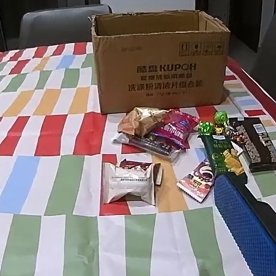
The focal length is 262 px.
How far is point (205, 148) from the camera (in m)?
0.343
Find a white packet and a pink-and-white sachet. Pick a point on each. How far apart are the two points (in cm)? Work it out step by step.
White packet: at (131, 184), depth ≈ 29.3 cm
Pink-and-white sachet: at (200, 178), depth ≈ 30.7 cm
Difference in the image plane ≈ 9.0 cm
Depth difference = 30.7 - 29.3 = 1.4 cm
Total distance = sqrt(difference in the image plane^2 + depth difference^2) = sqrt(9.0^2 + 1.4^2) = 9.1 cm
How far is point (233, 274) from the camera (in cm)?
19.7
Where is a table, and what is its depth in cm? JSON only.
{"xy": [33, 240], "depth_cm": 25.9}
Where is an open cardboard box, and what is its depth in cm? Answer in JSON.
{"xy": [161, 61], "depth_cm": 42.2}
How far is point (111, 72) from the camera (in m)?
0.432
